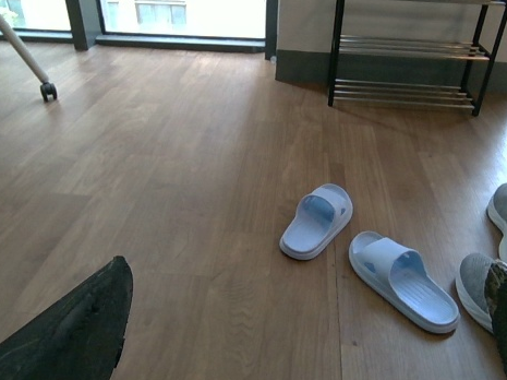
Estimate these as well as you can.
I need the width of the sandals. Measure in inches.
3.6 inches.
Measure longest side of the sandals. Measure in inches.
8.7 inches.
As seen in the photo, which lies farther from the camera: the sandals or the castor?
The castor.
